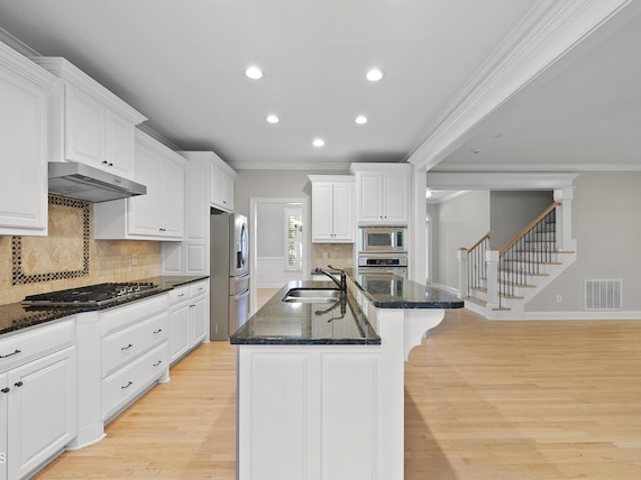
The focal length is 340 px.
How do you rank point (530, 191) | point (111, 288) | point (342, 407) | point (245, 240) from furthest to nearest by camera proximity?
point (530, 191) > point (245, 240) > point (111, 288) > point (342, 407)

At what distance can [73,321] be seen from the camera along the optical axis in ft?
6.74

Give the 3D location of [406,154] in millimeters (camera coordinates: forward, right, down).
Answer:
(4914, 1272, -1260)

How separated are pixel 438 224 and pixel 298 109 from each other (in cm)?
766

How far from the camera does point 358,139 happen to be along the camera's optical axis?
4.22m

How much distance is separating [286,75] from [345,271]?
1665mm

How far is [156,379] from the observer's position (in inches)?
120

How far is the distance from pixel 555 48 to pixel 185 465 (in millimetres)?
3168

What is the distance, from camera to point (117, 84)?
284cm

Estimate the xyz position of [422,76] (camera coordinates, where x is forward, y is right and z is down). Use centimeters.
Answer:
(266, 81, -130)

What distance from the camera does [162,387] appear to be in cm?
306

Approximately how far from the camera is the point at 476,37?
2148 millimetres

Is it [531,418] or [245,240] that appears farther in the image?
[245,240]

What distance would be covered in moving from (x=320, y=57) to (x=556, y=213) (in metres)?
5.46

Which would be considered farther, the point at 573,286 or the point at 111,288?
the point at 573,286

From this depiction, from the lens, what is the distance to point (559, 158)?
5194 millimetres

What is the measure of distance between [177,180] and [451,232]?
7272 millimetres

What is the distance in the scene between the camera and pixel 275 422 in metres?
1.48

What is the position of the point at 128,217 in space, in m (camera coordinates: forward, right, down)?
(3.10, -1.74, -0.21)

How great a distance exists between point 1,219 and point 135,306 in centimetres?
101

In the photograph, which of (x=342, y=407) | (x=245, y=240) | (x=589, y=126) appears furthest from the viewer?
(x=245, y=240)

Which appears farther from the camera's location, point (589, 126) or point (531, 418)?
point (589, 126)

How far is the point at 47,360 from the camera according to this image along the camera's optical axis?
186cm
